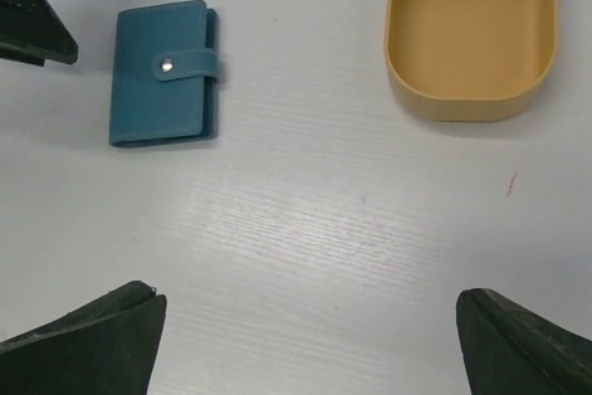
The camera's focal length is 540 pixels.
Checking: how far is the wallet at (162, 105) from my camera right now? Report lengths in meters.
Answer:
0.379 meters
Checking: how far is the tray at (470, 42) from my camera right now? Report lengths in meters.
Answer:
0.366 meters
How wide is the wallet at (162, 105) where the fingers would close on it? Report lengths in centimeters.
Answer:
7.9 centimeters
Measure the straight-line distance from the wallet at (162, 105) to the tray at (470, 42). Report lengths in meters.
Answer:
0.216 meters
